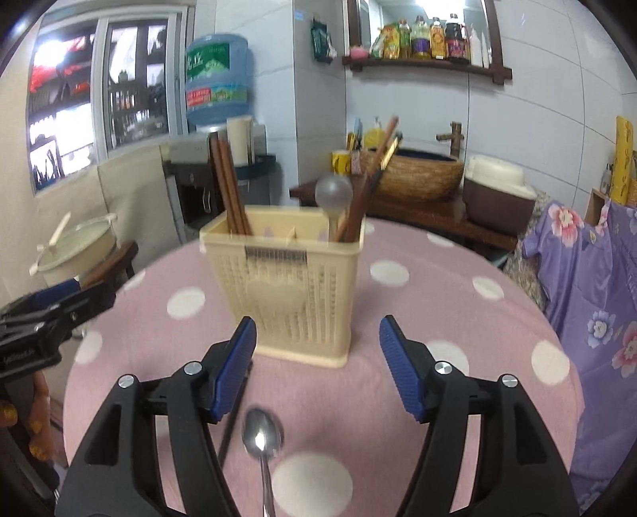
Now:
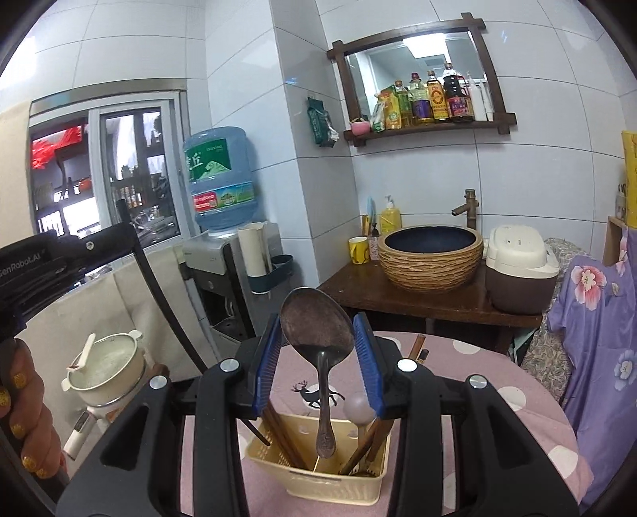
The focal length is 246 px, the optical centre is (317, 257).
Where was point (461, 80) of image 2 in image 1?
[463, 29]
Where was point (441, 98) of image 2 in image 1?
[441, 39]
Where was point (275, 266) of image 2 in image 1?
[257, 160]
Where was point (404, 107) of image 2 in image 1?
[404, 42]
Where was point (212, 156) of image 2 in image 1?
[213, 56]
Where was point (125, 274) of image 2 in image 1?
[109, 167]
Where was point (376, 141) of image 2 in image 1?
[372, 69]
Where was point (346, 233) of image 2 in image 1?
[331, 145]
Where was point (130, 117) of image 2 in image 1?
[135, 29]
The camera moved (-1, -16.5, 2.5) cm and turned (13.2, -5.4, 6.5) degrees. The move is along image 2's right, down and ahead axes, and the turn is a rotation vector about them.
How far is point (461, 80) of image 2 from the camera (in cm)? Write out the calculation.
In image 1: (463, 29)
Lens distortion: too large to triangulate
Depth by eye ≈ 62.1 cm
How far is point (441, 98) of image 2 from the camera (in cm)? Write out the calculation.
In image 1: (441, 39)
Lens distortion: too large to triangulate
Depth by eye ≈ 70.8 cm
